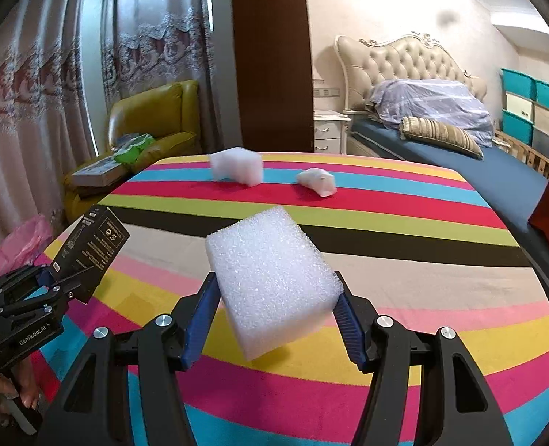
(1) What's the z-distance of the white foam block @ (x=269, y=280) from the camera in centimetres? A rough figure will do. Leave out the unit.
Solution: 10
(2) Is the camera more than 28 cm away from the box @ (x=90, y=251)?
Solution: no
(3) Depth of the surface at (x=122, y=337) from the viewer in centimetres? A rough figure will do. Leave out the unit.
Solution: 6
